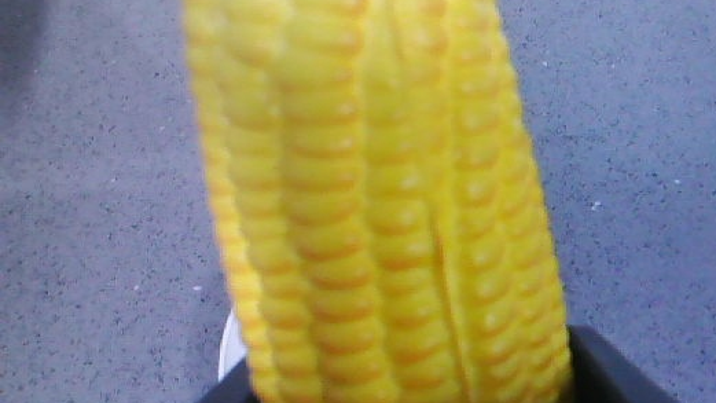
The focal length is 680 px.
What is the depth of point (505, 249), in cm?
8.8
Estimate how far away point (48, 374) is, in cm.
41.3
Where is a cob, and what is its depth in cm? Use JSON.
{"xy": [371, 169], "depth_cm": 7.9}
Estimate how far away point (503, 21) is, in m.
0.50
